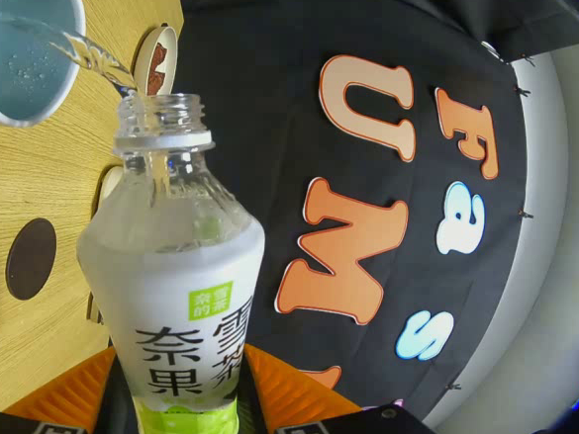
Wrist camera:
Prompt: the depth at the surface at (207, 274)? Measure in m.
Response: around 0.081 meters

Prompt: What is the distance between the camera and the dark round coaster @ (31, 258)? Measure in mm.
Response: around 292 millimeters

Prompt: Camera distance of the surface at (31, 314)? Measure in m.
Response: around 0.310 meters

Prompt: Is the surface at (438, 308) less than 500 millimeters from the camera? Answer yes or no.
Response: no

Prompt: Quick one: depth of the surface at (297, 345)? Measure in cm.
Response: around 77.3 centimeters

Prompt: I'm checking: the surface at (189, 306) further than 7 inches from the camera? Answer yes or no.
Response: no

